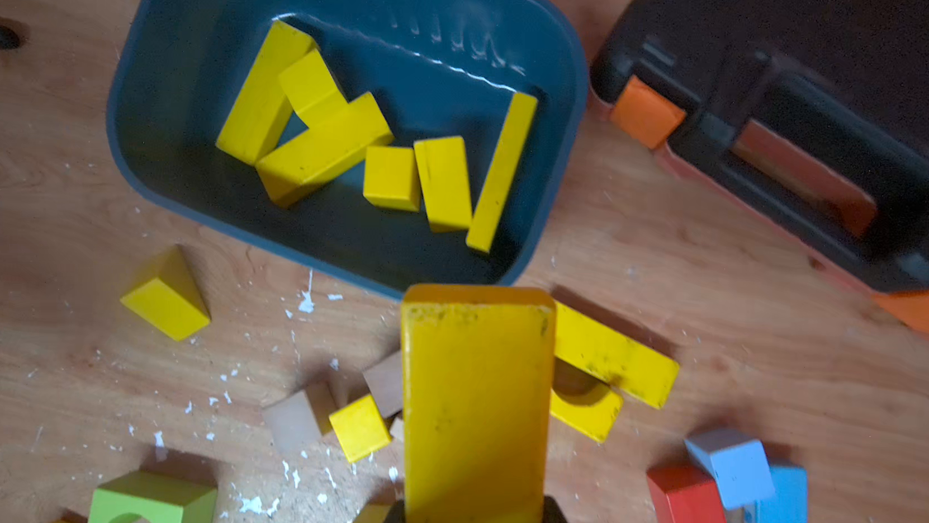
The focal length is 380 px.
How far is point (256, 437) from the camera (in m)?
0.262
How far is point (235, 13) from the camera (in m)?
0.247
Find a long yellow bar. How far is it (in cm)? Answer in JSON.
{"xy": [476, 395], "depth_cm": 7.4}
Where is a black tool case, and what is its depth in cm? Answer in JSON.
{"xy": [821, 152], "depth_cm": 21.1}
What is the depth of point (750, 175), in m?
0.209
